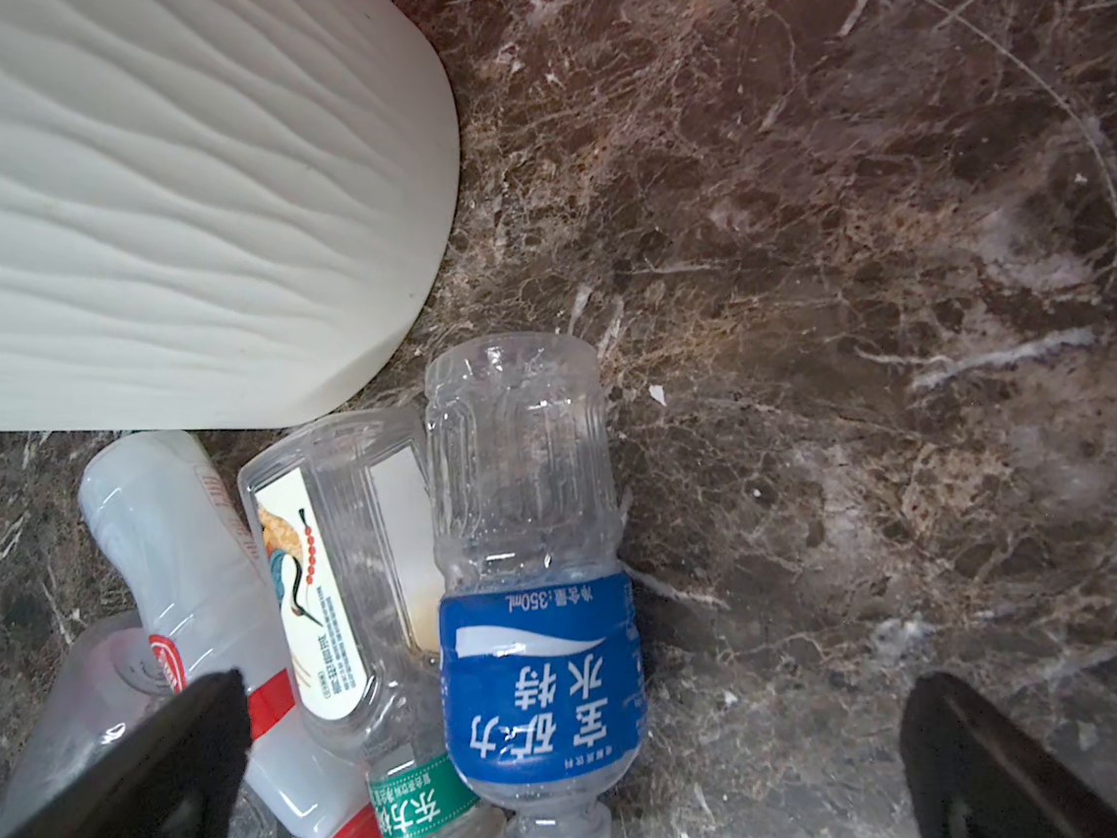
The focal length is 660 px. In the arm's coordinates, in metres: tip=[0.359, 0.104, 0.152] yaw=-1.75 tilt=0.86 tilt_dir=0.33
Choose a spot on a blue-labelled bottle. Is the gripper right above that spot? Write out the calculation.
Blue-labelled bottle: pixel (542, 666)
Where the gripper would land: (786, 603)
Error right in the picture ≈ -0.054 m
Error up in the picture ≈ -0.014 m
Picture right, in the arm's axes = (cos(yaw), sin(yaw)) = (cos(-1.75), sin(-1.75)) = (-0.178, -0.984)
Picture up, in the arm's axes = (-sin(yaw), cos(yaw)) = (0.984, -0.178)
Move = error right × picture right + error up × picture up = -0.054 × (-0.178, -0.984) + (-0.014) × (0.984, -0.178) = (-0.004, 0.056) m
Goal = tip + move = (0.359, 0.104) + (-0.004, 0.056) = (0.355, 0.160) m
Length of the move = √((-0.004)² + 0.056²) = 0.056 m
Lined up (within 0.02 m)? 0.056 ≥ 0.02, so no
